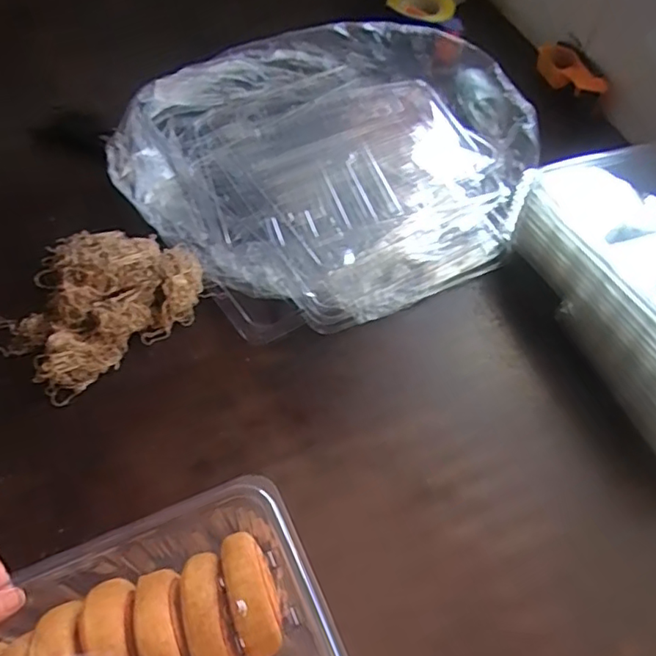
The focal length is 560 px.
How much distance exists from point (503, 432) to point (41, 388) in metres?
0.534

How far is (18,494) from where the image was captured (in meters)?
0.588

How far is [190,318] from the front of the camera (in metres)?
0.714

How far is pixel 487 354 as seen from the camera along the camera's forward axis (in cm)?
69.1

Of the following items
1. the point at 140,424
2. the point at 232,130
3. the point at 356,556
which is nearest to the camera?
the point at 356,556

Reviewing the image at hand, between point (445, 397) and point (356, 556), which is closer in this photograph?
point (356, 556)

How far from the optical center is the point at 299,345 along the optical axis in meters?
0.692

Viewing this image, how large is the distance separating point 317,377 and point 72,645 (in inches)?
13.77

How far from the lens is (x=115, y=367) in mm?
675

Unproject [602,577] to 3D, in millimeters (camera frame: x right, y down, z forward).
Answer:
(268, 243, 549)

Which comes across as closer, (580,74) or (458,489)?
(458,489)

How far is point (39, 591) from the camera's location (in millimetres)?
444

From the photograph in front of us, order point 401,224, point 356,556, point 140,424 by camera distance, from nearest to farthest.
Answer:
point 356,556
point 140,424
point 401,224

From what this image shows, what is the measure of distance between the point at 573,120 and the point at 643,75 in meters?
0.120

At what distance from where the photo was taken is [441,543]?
1.878ft

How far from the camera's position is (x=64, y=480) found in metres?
0.596

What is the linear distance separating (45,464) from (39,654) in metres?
0.227

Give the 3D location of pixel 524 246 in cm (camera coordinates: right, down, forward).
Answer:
(26.5, -11.0, 76.0)

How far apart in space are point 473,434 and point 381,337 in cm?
16.1

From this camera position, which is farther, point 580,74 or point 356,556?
point 580,74

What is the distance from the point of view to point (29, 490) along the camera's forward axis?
1.938 feet

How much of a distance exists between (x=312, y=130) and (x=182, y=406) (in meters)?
0.493

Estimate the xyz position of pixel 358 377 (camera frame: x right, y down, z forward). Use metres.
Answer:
(0.036, 0.059, 0.666)
